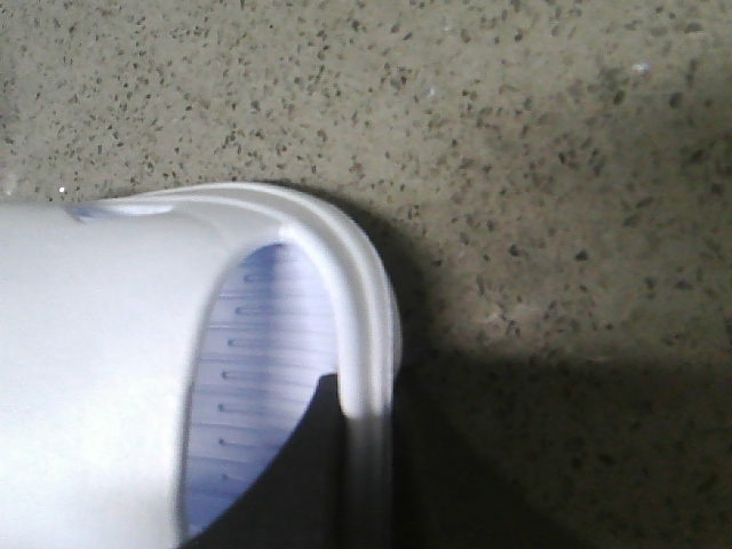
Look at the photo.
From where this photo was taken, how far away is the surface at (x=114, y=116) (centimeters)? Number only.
19.7
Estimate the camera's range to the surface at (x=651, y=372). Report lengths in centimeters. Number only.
11.1
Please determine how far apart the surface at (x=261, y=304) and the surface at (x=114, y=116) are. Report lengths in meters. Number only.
0.107
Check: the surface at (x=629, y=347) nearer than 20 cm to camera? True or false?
True.
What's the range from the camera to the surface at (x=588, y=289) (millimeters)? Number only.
118
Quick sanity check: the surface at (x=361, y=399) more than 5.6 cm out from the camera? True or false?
True.
